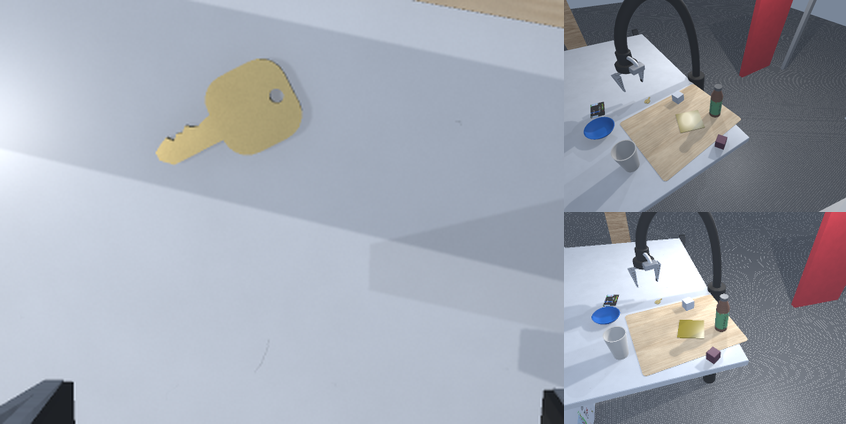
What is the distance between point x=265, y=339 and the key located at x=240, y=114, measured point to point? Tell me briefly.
roughly 0.069 metres
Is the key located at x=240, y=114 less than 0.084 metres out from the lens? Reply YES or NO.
NO
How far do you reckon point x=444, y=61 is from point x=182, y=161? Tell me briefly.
~0.079 metres
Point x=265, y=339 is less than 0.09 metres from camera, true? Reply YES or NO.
NO
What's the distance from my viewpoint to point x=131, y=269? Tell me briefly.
It's about 0.199 metres away.
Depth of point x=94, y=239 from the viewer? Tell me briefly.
Approximately 0.197 metres.
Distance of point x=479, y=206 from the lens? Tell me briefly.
It's about 0.188 metres away.
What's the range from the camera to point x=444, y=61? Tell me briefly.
About 0.177 metres.
